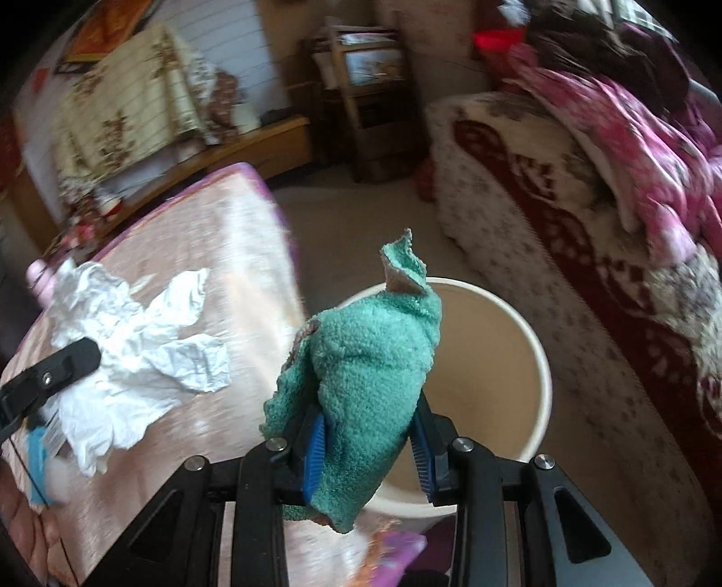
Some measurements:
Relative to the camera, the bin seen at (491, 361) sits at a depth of 13 in.
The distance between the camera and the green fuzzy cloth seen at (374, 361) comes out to 4 in.
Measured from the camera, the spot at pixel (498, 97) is 16 in away.
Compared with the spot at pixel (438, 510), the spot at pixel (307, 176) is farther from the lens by 51 in.
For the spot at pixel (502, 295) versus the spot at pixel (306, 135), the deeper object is the spot at pixel (306, 135).
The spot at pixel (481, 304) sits 12 in from the camera.
